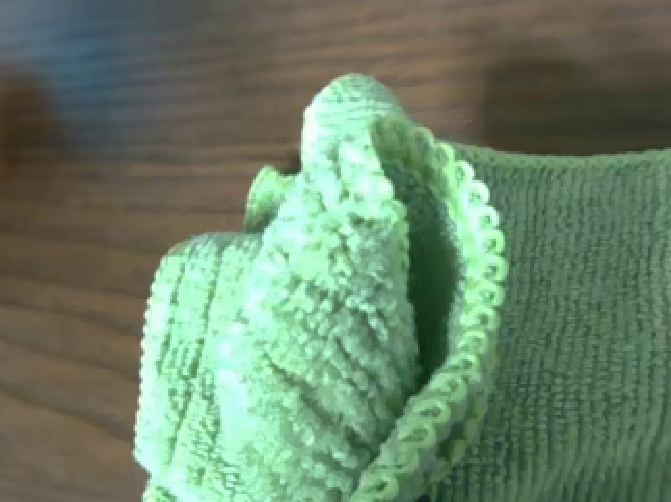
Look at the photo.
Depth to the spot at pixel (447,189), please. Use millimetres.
Approximately 108 mm.
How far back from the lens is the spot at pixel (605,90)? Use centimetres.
Depth: 14.2 cm.
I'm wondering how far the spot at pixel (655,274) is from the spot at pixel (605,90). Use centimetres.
Straight line: 4.3 cm.
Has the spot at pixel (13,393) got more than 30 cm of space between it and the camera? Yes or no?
no
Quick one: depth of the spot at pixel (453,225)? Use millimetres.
106 mm from the camera.
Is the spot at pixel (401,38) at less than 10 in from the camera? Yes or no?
yes
